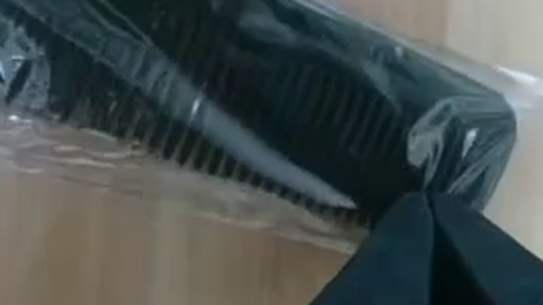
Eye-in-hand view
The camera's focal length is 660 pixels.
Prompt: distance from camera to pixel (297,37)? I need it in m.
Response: 0.11 meters

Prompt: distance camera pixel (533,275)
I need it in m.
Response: 0.07 meters

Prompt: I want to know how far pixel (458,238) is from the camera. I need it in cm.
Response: 8 centimeters

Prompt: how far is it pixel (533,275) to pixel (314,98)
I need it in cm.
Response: 5 centimeters

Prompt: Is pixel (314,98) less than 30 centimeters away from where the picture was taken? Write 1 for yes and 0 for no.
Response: 1

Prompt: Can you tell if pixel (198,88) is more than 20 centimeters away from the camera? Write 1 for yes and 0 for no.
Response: 0

